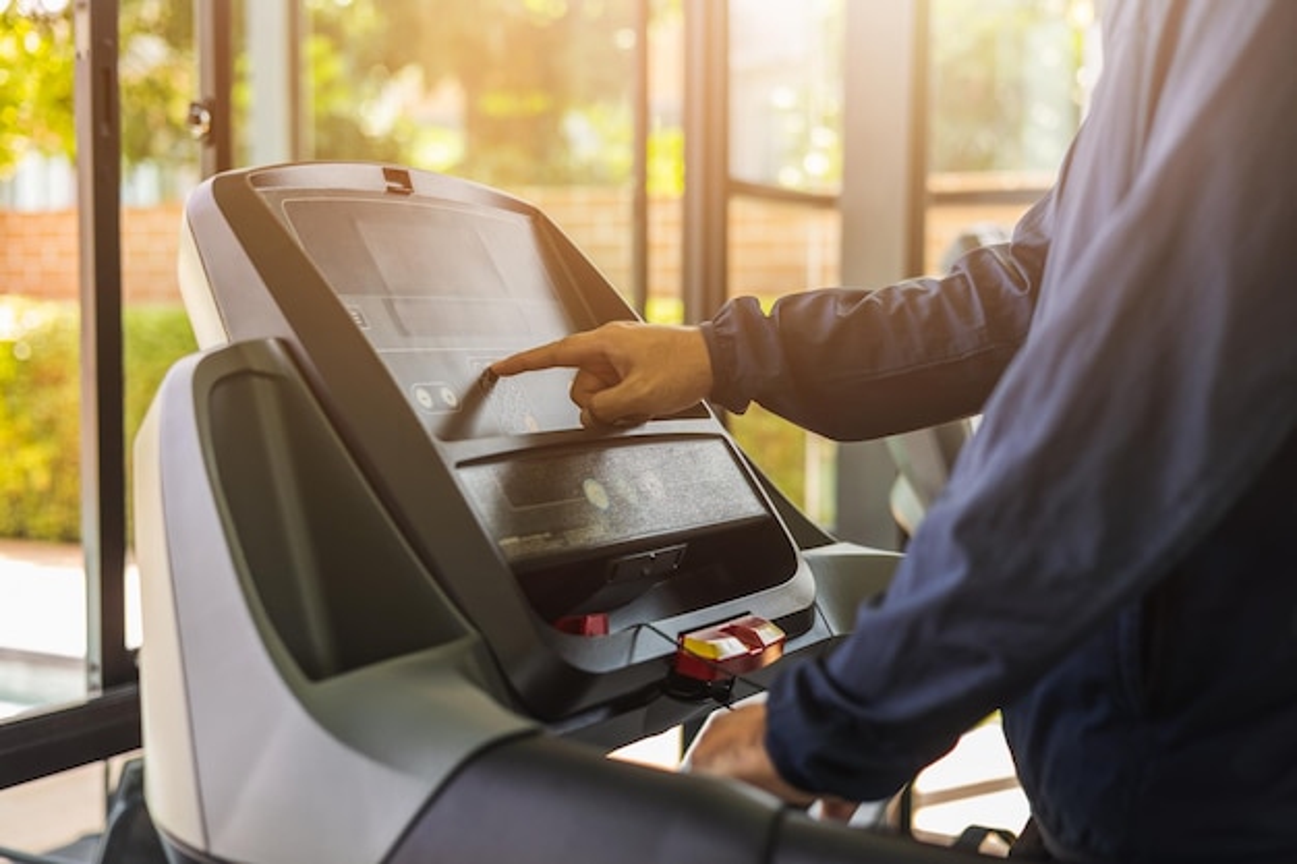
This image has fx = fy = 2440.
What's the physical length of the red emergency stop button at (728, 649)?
8 cm
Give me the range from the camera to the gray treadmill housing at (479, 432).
187 cm
